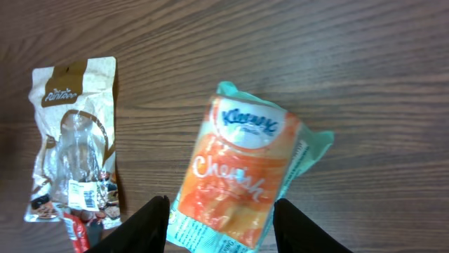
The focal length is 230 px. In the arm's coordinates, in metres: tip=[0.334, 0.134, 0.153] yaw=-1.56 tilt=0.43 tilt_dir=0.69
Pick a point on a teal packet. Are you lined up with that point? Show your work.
Teal packet: at (257, 148)
Going straight down, the gripper lands at: (238, 184)
Gap right in the picture ≈ 0.010 m
Gap up in the picture ≈ 0.021 m
Picture right, in the arm's axes = (cos(yaw), sin(yaw)) = (cos(-1.56), sin(-1.56)) = (0.011, -1.000)
Picture up, in the arm's axes = (-sin(yaw), cos(yaw)) = (1.000, 0.011)
Move = gap right × picture right + gap up × picture up = 0.010 × (0.011, -1.000) + 0.021 × (1.000, 0.011) = (0.021, -0.010) m
New position = tip + move = (0.334, 0.134) + (0.021, -0.010) = (0.355, 0.124) m
Length of the move = √(0.021² + (-0.010)²) = 0.023 m
Lined up (within 0.02 m)? 0.023 ≥ 0.02, so no
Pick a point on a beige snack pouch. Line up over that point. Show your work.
Beige snack pouch: at (74, 197)
Going straight down, the gripper lands at: (238, 184)
Gap right in the picture ≈ -0.247 m
Gap up in the picture ≈ -0.083 m
Picture right, in the arm's axes = (cos(yaw), sin(yaw)) = (cos(-1.56), sin(-1.56)) = (0.011, -1.000)
Picture up, in the arm's axes = (-sin(yaw), cos(yaw)) = (1.000, 0.011)
Move = gap right × picture right + gap up × picture up = -0.247 × (0.011, -1.000) + (-0.083) × (1.000, 0.011) = (-0.086, 0.246) m
New position = tip + move = (0.334, 0.134) + (-0.086, 0.246) = (0.248, 0.380) m
Length of the move = √((-0.086)² + 0.246²) = 0.261 m
Lined up to begin with (within 0.02 m)? 0.261 ≥ 0.02, so no
